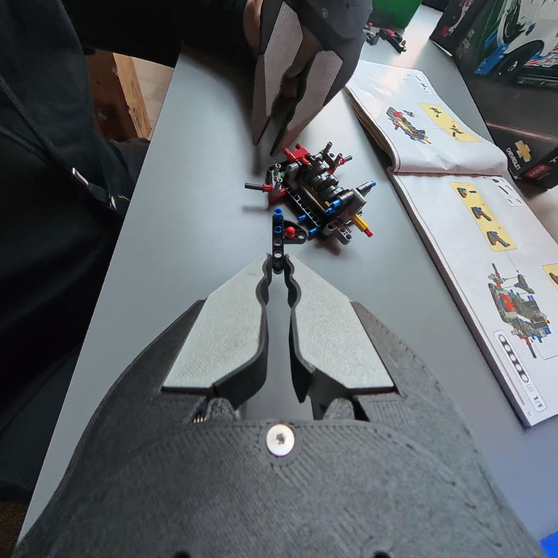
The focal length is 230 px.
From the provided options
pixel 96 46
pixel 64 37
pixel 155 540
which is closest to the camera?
pixel 155 540

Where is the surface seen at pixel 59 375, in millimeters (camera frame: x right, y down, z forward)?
(-192, 84, 205)

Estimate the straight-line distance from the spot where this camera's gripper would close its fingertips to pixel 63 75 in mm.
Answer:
221

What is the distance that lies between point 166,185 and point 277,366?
0.175m

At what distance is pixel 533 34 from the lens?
35.1cm

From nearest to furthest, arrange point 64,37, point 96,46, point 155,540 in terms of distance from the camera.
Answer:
point 155,540 < point 64,37 < point 96,46

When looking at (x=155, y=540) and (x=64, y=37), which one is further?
(x=64, y=37)

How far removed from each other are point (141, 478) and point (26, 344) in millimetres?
211

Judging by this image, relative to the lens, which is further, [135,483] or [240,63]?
[240,63]

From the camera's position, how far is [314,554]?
3.6cm

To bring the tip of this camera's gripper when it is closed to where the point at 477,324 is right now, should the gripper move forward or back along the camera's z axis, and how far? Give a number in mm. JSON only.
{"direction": "forward", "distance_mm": 53}

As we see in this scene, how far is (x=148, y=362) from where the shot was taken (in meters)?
0.070

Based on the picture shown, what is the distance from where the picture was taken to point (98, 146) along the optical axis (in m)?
0.216

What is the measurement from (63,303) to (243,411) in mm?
168

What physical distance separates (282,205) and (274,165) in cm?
3.8

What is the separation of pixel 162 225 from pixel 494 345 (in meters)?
0.294

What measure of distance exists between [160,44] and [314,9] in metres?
0.225

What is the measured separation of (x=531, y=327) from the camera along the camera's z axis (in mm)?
220

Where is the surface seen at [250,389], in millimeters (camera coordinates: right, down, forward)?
(-9, 34, 72)

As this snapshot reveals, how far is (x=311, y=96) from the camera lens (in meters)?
0.210

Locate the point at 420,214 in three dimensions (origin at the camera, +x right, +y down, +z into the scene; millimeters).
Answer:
(153, -70, 253)

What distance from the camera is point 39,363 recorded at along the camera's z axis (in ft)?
0.641

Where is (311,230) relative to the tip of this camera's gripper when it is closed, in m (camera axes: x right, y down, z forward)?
(0.030, -0.029, 0.055)

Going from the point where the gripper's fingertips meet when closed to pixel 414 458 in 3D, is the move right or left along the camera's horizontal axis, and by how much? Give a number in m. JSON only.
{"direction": "right", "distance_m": 0.028}

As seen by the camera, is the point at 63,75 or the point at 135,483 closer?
the point at 135,483

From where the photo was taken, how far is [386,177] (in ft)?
0.903

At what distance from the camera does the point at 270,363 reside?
0.523 feet
